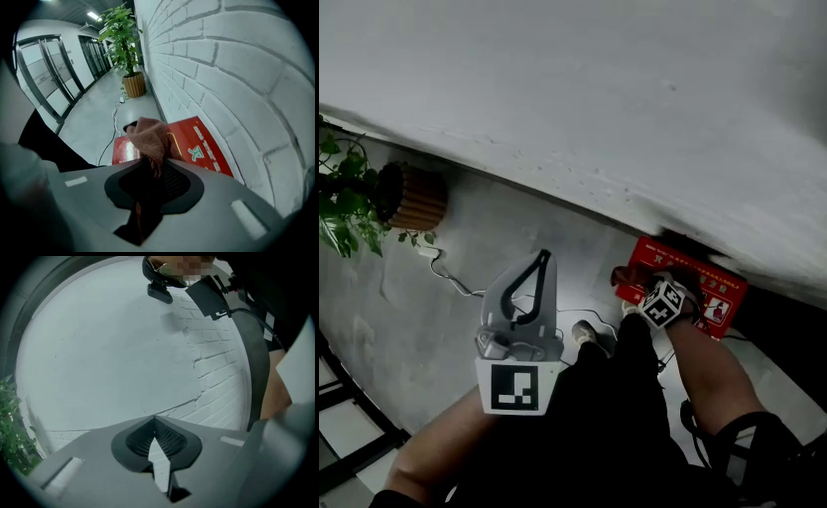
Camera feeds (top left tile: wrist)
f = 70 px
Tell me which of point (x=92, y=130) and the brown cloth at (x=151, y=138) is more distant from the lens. Seen from the camera, of point (x=92, y=130) and the brown cloth at (x=151, y=138) the further one is point (x=92, y=130).
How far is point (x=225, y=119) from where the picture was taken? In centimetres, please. Seen from the camera, point (x=225, y=119) lies at a depth of 12.4 centimetres.
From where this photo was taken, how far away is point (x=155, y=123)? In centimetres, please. Point (x=155, y=123) sits 11.7 centimetres from the camera.
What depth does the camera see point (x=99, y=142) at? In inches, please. In this image, the depth of point (x=99, y=142) is roughly 30.6 inches.
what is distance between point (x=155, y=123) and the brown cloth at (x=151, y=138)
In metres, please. The estimated distance from the brown cloth at (x=151, y=138) to point (x=155, y=123) is 0.025 metres.
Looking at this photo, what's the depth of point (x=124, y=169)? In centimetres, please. Point (x=124, y=169) appears at a camera distance of 6.9 centimetres.
